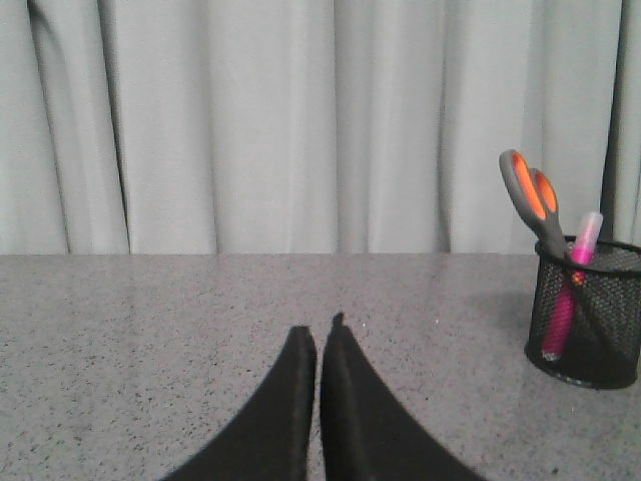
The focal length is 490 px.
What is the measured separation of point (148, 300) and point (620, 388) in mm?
422

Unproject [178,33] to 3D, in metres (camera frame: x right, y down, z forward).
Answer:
(-0.160, -0.211, 0.561)

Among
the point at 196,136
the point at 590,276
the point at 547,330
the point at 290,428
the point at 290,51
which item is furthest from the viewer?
the point at 196,136

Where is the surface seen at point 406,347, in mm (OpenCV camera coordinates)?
(73, 109, 427)

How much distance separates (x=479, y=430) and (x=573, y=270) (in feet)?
0.445

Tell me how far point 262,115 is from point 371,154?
0.146 meters

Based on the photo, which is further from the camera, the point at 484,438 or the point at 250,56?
the point at 250,56

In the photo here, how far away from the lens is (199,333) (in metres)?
0.441

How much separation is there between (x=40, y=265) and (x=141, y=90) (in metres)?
0.239

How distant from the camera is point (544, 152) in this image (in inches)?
26.85

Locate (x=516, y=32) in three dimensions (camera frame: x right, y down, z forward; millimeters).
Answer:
(232, -224, 593)

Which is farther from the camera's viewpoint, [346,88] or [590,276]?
[346,88]

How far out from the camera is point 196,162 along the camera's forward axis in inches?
23.87

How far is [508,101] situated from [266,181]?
32.0cm

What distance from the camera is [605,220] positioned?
2.372 feet

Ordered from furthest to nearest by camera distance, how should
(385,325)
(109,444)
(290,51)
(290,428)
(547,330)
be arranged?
(290,51)
(385,325)
(547,330)
(109,444)
(290,428)

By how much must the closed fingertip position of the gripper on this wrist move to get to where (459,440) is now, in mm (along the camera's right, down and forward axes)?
(88, 107, 202)

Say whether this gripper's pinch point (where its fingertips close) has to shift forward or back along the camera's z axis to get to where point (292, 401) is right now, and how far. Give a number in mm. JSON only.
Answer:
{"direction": "back", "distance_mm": 37}

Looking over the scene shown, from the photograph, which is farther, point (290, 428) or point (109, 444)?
point (109, 444)

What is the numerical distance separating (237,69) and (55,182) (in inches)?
10.23

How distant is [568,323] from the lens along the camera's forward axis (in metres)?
0.378

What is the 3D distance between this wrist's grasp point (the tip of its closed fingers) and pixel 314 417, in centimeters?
22.8

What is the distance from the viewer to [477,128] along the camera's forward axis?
63.5cm

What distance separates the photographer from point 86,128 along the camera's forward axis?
1.904 feet

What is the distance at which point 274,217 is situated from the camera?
65.2 centimetres

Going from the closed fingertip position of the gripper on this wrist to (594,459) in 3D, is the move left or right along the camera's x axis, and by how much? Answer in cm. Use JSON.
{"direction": "right", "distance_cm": 16.7}

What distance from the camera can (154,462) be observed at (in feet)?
0.956
